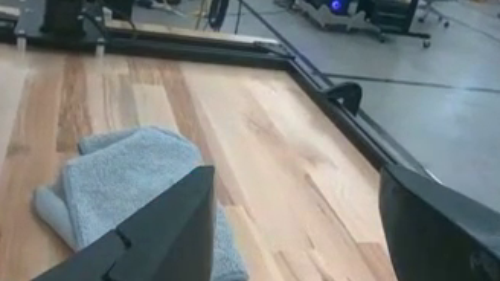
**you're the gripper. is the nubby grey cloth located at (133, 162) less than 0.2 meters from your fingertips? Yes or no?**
no

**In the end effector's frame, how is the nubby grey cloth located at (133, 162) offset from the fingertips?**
left 0.115 meters; down 0.152 meters; forward 0.294 meters

